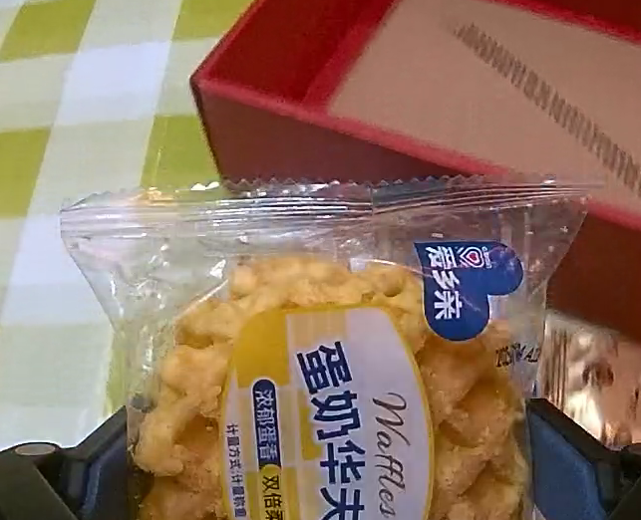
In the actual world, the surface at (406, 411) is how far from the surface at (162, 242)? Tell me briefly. My estimate is 5.4 cm.
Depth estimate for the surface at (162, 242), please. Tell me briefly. 13.5 cm from the camera.
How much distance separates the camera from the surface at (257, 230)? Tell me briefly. Somewhere near 13.2 cm.
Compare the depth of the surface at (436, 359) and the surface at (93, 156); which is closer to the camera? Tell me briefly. The surface at (436, 359) is the nearer one.
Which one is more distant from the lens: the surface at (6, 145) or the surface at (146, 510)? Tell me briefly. The surface at (6, 145) is the farther one.
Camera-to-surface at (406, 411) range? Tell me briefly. Approximately 11.6 cm.
